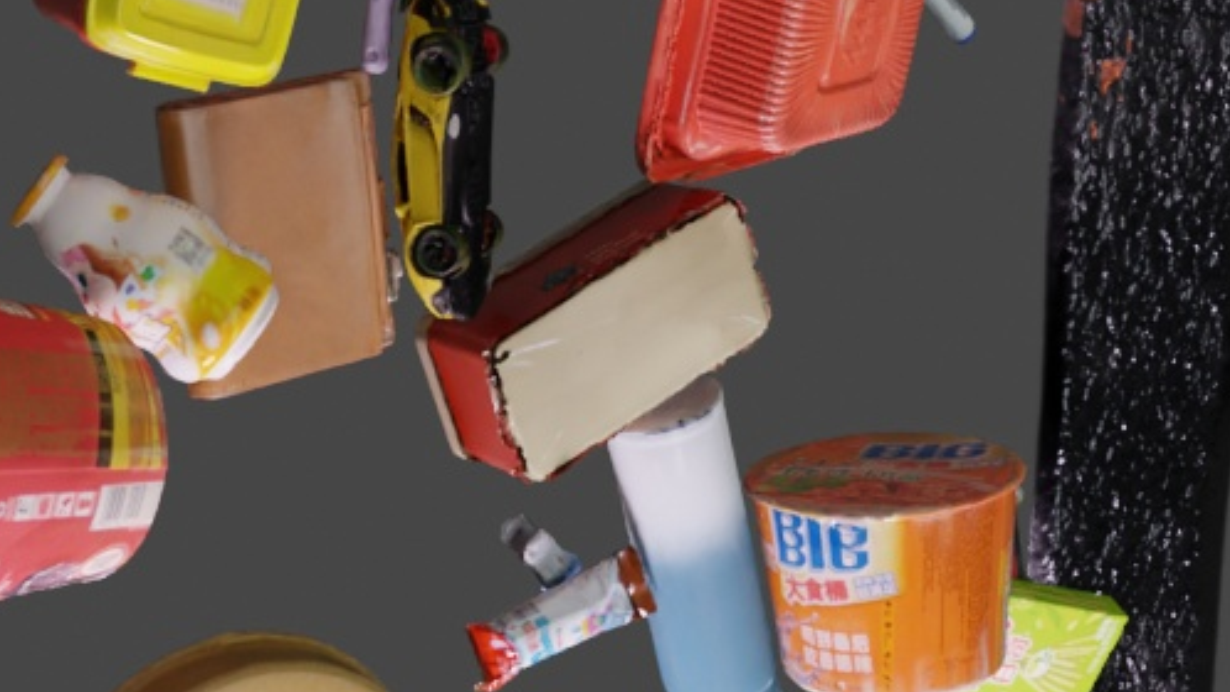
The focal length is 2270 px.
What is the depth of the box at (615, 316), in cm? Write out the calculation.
Endpoints: (441, 428), (749, 226)
Actual size ≈ 18.0 cm
Size in pixels = sqrt((749 - 441)^2 + (428 - 226)^2) = 368 px
Distance = focal length * actual size / size in pixels = 2270 * 18.0 / 368 = 111.0 cm
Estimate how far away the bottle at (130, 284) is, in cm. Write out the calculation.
Endpoints: (37, 180), (255, 344)
Actual size ≈ 11.3 cm
Size in pixels = sqrt((255 - 37)^2 + (344 - 180)^2) = 273 px
Distance = focal length * actual size / size in pixels = 2270 * 11.3 / 273 = 94.0 cm
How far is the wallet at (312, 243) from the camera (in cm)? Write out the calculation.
Endpoints: (261, 88), (300, 378)
Actual size ≈ 13.0 cm
Size in pixels = sqrt((300 - 261)^2 + (378 - 88)^2) = 293 px
Distance = focal length * actual size / size in pixels = 2270 * 13.0 / 293 = 100.7 cm
